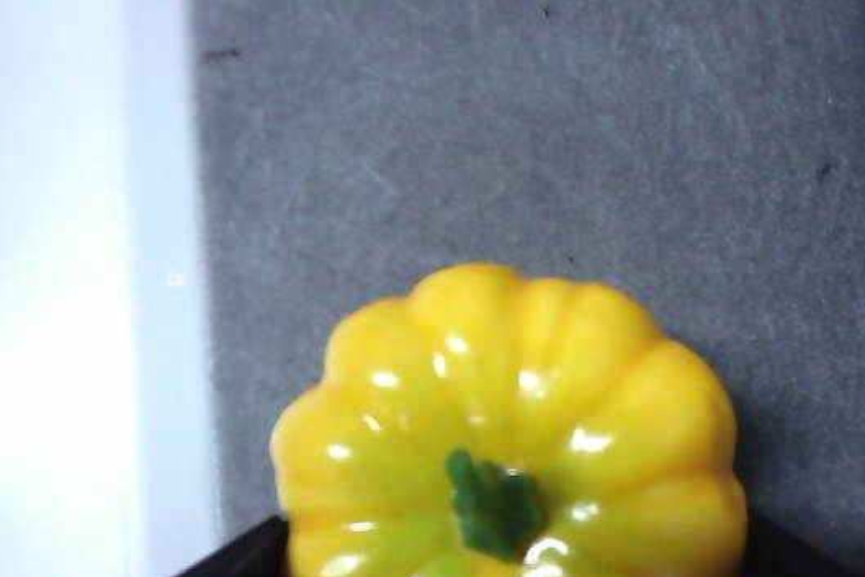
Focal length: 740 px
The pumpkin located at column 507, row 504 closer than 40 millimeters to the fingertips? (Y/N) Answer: Y
